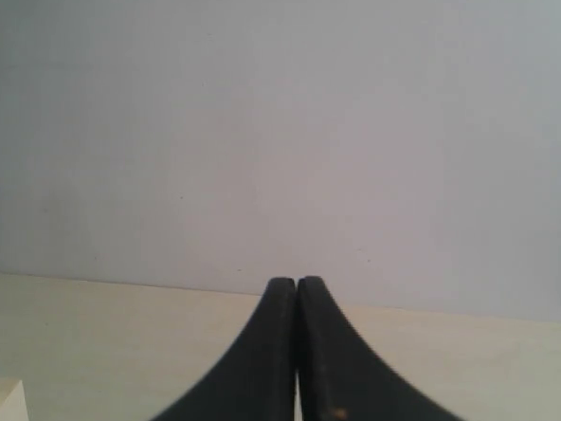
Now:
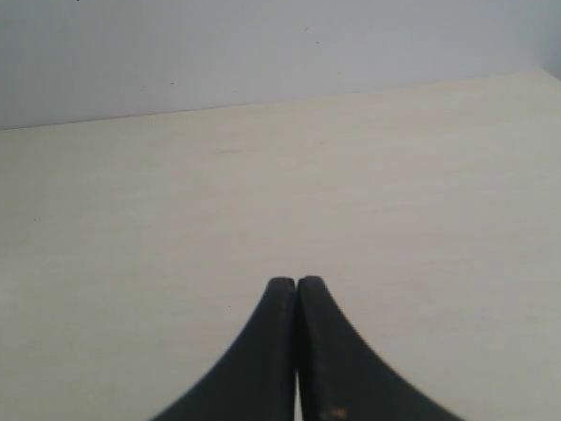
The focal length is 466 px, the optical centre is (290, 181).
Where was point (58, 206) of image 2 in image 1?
[122, 381]
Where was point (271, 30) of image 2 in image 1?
[330, 246]
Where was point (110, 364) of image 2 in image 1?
out of view
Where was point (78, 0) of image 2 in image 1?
[182, 200]
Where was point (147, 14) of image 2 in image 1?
[232, 218]
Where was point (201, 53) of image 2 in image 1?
[268, 253]
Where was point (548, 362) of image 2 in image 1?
out of view
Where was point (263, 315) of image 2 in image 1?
on the gripper
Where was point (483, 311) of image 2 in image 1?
out of view
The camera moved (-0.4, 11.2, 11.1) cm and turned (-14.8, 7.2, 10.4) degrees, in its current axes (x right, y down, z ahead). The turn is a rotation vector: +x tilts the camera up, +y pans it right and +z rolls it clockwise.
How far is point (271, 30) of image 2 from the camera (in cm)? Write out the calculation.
In image 1: (330, 246)
Lens distortion: small
With the camera's turn undone = (330, 246) rotated by (14.8, -7.2, -10.4) degrees = (271, 122)
Parallax in y = 122 - 30 = 92 px
Pixels from centre = 122 - 181 = -59 px
Depth = (focal length × move down - pixels from centre × move ahead) / parallax = (466 × 11.2 - (-59) × 11.1) / 92 = (5219.2 - (-654.9)) / 92 = 5874.1 / 92 = 63.8 cm
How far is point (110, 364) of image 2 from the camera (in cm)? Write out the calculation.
In image 1: out of view, so can't triangulate
Estimated depth ≈ 33.3 cm
